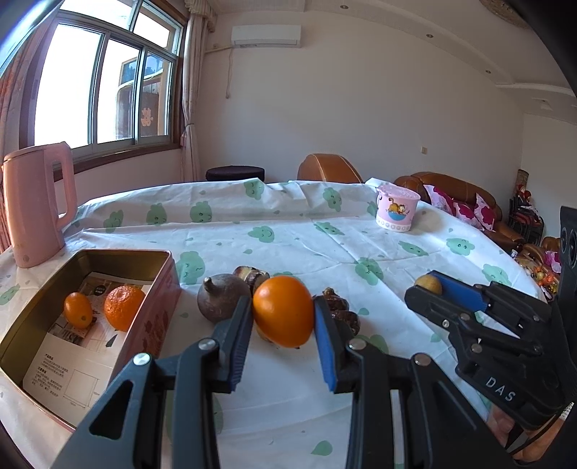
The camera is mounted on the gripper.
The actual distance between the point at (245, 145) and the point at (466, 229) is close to eight feet.
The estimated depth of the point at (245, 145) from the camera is eight feet.
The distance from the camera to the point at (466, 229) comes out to one foot.
